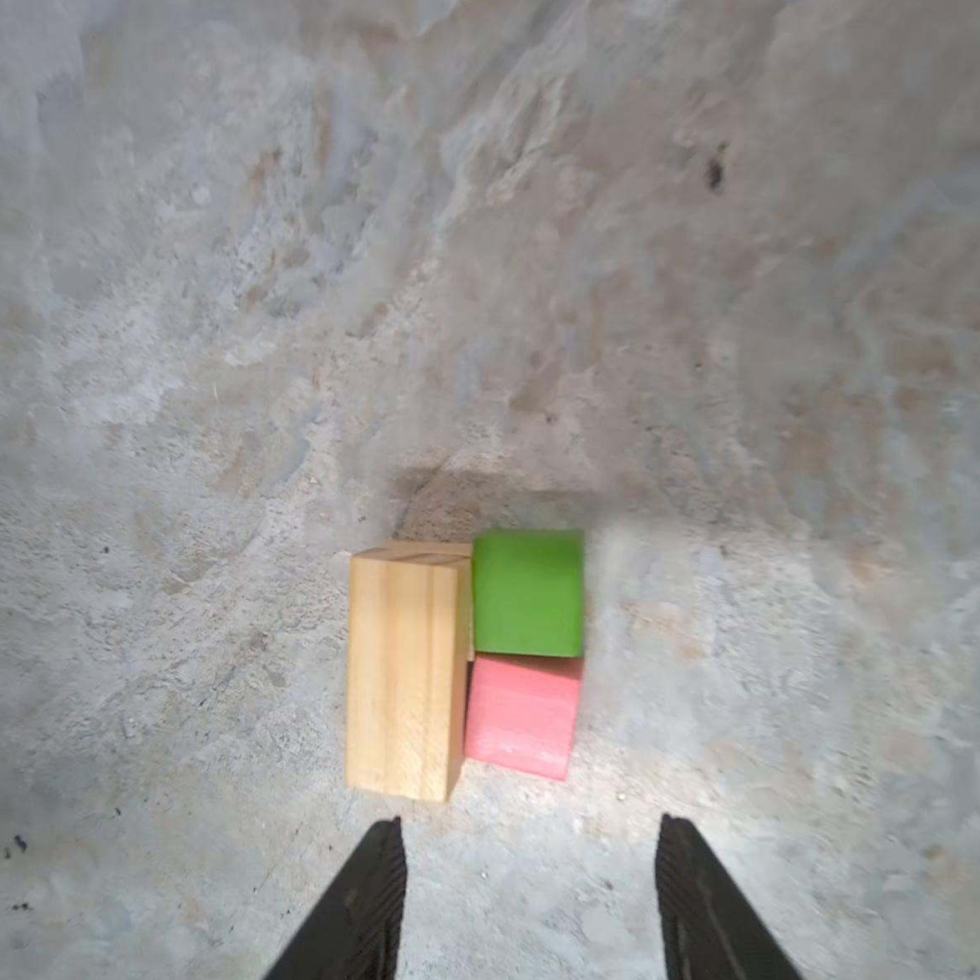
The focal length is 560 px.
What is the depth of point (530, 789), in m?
0.176
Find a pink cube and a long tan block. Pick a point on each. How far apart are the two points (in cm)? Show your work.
Pink cube: pixel (521, 715), depth ≈ 15.7 cm
Long tan block: pixel (401, 676), depth ≈ 14.6 cm
Gap in the image plane ≈ 3.4 cm
Depth gap = 15.7 − 14.6 = 1.1 cm
Distance = √(gap in the image plane² + depth gap²) = √(3.4² + 1.1²) = 3.6 cm
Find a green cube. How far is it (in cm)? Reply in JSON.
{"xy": [530, 590], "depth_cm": 15.2}
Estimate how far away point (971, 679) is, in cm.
14.9
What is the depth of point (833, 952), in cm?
16.5
